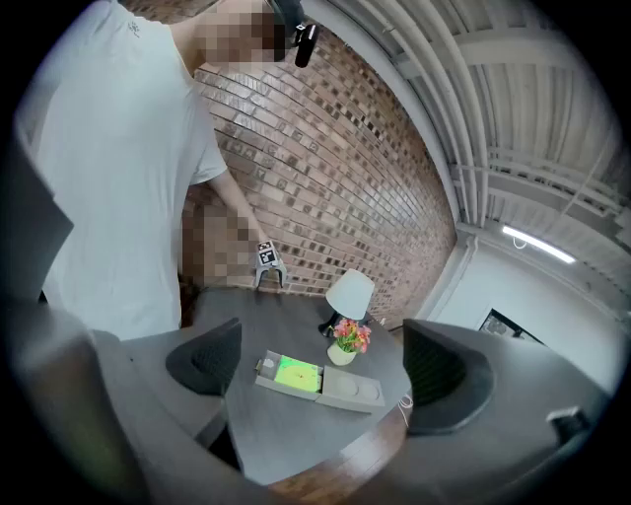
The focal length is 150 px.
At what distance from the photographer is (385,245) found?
4.107 feet

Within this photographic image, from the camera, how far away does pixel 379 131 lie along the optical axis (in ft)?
2.570

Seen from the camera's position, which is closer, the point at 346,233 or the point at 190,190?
the point at 190,190

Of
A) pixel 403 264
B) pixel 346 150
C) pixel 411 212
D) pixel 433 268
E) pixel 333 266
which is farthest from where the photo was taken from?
pixel 433 268

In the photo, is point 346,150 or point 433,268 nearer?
point 346,150

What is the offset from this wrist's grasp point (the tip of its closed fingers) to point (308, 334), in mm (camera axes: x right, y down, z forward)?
(-37, 360, 574)

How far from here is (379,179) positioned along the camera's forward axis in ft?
3.061

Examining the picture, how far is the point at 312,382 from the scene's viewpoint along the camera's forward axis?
0.379m

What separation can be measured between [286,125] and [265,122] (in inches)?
3.79

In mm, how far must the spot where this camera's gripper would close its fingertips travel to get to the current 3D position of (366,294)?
585

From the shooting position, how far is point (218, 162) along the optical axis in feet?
1.295

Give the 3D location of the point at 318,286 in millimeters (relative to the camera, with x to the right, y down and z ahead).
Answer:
(14, 254, 1063)

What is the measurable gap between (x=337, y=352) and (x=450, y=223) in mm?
2811

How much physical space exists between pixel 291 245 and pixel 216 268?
0.418 m

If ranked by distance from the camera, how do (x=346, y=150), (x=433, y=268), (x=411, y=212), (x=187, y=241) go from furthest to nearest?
(x=433, y=268) → (x=411, y=212) → (x=346, y=150) → (x=187, y=241)

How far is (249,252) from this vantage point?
2.413ft

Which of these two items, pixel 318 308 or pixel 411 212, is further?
pixel 411 212

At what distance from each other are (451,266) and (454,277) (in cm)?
31.3

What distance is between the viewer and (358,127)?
71.4cm

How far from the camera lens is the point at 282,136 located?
0.575m

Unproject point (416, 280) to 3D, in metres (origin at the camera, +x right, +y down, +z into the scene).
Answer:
(1.557, 0.455, 2.057)

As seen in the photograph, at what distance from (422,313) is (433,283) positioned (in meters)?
0.784

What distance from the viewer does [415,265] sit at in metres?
1.805

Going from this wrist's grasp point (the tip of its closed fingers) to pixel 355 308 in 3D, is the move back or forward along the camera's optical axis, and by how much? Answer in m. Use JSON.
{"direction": "forward", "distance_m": 0.513}

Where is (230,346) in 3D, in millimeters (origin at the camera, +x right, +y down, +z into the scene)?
(-48, 52, 67)

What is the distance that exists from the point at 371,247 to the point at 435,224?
131.1 cm

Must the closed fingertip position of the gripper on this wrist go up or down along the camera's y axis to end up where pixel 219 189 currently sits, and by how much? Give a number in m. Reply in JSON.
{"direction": "up", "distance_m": 0.276}
